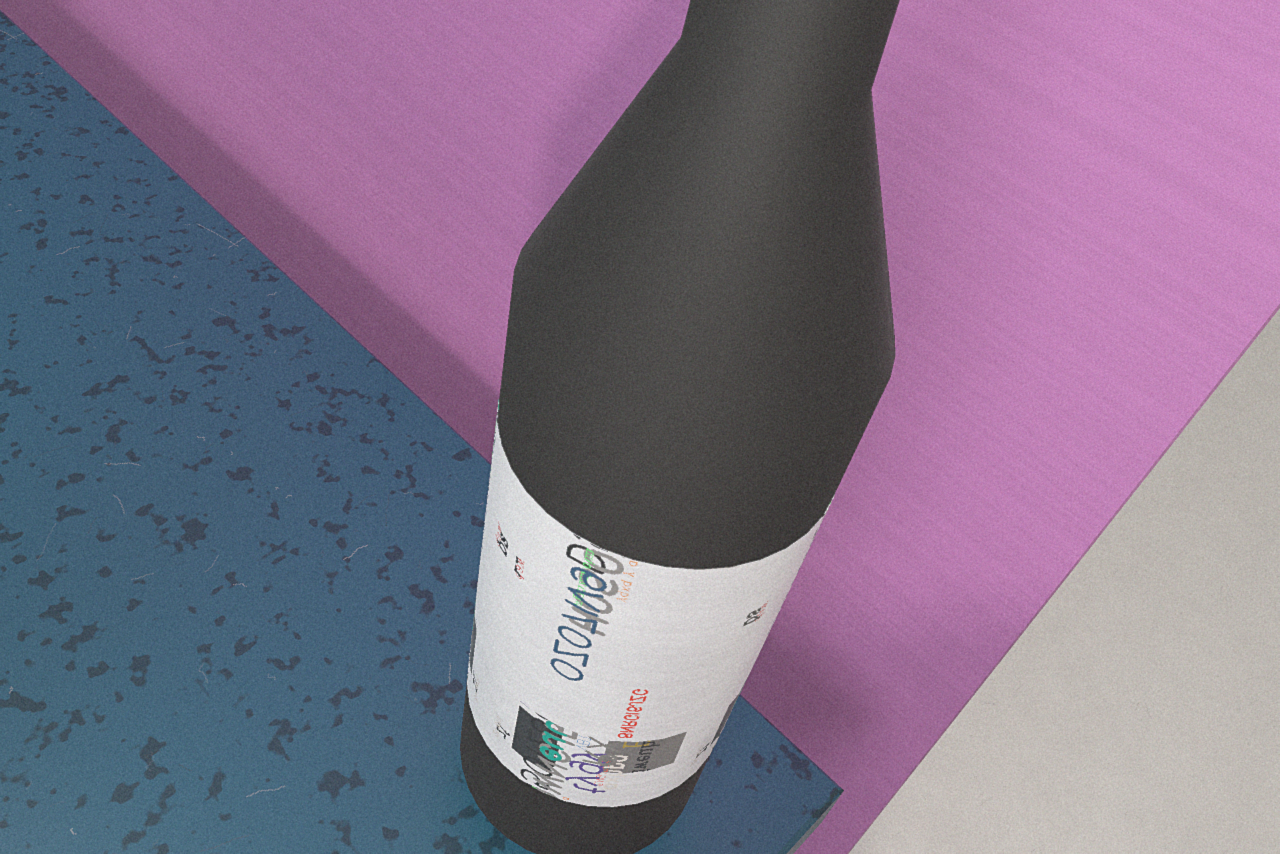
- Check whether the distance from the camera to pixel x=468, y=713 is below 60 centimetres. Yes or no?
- yes
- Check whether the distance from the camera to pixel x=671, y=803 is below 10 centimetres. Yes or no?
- no
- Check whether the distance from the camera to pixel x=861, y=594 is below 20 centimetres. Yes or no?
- no
